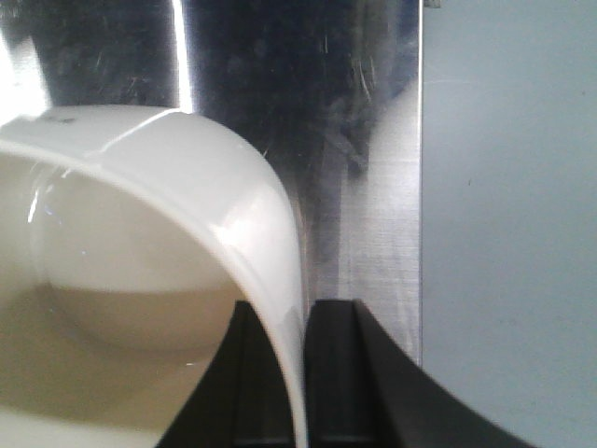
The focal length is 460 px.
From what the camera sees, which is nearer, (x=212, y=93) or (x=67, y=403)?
(x=67, y=403)

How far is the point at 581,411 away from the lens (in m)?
0.902

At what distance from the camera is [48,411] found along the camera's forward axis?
6.11 inches

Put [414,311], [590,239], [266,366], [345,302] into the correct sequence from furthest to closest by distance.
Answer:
[590,239]
[414,311]
[345,302]
[266,366]

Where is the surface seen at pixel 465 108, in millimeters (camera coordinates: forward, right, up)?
(907, 326, 195)

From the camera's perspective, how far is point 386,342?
93mm

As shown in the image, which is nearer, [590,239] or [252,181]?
[252,181]

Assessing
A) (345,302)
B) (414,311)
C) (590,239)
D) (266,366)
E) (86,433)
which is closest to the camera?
(266,366)

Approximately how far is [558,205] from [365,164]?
2.866 feet

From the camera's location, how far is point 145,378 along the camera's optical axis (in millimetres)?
179

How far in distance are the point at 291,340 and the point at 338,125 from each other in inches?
7.33

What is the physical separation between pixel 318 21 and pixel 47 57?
15.4 cm

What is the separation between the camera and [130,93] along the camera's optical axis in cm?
26.1

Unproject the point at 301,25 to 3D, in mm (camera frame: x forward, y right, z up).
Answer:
(259, 2, 102)

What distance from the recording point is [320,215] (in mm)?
256

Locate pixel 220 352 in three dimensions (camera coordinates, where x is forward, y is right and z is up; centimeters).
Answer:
(9.1, -1.5, -2.8)

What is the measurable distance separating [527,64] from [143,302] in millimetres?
1005

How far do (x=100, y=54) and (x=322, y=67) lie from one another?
12.5 cm

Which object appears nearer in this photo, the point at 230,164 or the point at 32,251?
the point at 230,164

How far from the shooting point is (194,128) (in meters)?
0.116

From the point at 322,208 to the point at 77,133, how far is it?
6.83 inches

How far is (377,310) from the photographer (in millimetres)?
244

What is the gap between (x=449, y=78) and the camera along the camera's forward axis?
0.947 meters
